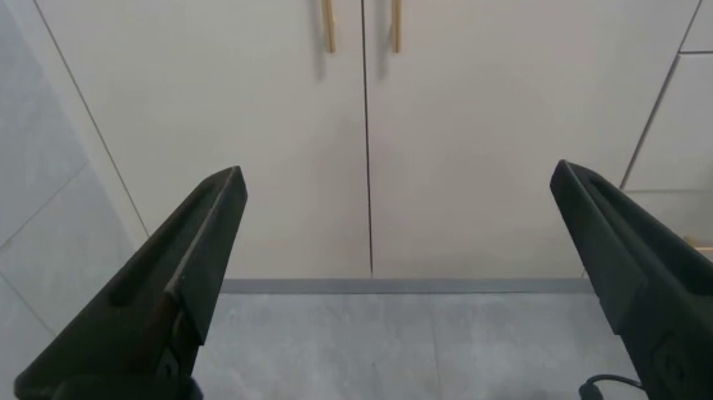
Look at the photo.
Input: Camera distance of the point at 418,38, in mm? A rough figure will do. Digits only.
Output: 516
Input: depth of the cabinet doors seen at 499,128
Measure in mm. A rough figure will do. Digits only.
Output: 589
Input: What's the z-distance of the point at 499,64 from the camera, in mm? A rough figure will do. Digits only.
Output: 531
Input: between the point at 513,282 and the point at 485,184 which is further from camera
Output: point at 513,282
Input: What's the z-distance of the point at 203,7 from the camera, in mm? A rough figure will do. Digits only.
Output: 506
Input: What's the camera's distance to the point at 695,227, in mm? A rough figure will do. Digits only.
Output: 691
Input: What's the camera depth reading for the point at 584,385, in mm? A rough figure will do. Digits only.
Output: 710
